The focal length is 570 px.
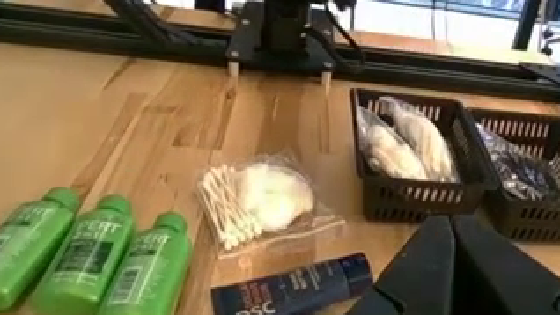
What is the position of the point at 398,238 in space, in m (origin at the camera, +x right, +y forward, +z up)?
(0.096, 0.453, -0.065)

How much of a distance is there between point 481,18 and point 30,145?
3479 mm

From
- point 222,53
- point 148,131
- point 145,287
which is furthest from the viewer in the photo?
point 222,53

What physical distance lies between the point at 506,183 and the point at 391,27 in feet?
9.689

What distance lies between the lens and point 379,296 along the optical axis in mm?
71

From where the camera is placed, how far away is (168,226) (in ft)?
1.363

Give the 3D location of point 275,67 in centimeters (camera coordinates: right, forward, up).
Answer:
(-0.2, 68.4, 10.5)

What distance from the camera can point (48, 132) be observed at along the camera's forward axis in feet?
1.803

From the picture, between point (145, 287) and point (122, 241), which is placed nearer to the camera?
point (145, 287)

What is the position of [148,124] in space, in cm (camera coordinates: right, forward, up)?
(-11.9, 57.7, 3.2)

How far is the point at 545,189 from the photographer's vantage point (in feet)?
1.567

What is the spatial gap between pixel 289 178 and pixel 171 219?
0.099 m

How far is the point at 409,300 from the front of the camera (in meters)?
0.069

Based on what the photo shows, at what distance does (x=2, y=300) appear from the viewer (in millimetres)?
372

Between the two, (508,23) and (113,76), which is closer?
(113,76)

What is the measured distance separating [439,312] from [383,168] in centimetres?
38.4

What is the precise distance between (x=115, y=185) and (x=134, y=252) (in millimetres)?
113

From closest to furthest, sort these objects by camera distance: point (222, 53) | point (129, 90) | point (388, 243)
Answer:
point (388, 243), point (129, 90), point (222, 53)

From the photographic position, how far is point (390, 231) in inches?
18.03

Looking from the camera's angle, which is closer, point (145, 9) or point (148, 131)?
point (148, 131)

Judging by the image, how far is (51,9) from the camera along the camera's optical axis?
75.0 cm

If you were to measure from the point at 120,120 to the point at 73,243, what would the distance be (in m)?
0.203

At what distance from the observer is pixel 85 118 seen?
0.574m
